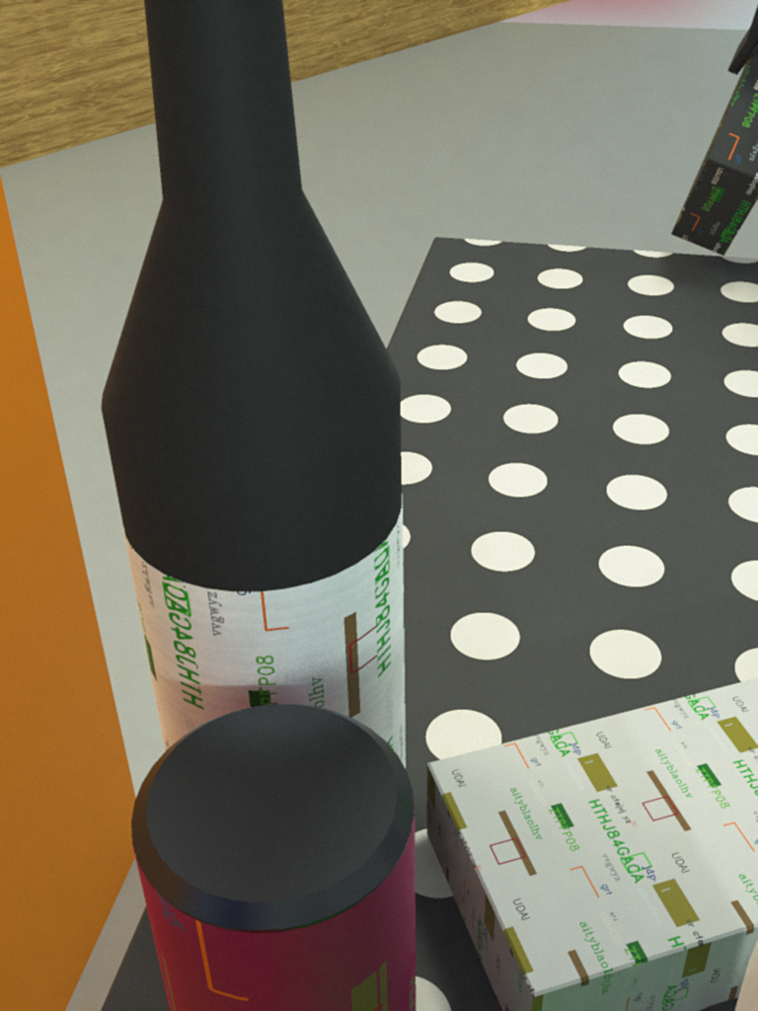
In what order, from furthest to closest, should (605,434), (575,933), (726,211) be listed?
(726,211), (605,434), (575,933)

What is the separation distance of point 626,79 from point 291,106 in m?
3.639

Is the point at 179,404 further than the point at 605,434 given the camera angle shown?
No

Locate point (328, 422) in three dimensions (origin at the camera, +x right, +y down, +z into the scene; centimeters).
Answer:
(-1.2, -1.9, 27.4)

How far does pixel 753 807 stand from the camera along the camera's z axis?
37.5cm

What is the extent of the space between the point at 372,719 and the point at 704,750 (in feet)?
0.413

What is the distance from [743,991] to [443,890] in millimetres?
190

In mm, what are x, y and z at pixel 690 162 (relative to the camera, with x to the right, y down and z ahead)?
(798, -879, 3026)

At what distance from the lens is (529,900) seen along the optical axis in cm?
34.9

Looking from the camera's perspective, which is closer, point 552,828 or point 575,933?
point 575,933

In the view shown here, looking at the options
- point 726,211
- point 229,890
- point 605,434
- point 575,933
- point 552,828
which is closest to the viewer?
point 229,890

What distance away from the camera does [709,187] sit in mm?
718

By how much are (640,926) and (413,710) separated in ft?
0.471

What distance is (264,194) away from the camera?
257 millimetres

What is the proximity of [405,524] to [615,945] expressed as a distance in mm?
259

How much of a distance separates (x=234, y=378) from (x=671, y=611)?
29.8 centimetres

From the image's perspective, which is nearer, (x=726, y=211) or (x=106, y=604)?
(x=726, y=211)

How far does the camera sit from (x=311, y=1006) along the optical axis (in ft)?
0.883

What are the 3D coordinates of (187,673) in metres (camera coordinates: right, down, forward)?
(-0.052, 0.045, 0.317)

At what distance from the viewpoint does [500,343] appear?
0.703 metres

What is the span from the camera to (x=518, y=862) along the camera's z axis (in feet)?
1.180

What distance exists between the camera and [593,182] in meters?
2.931

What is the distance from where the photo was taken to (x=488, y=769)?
1.277 ft
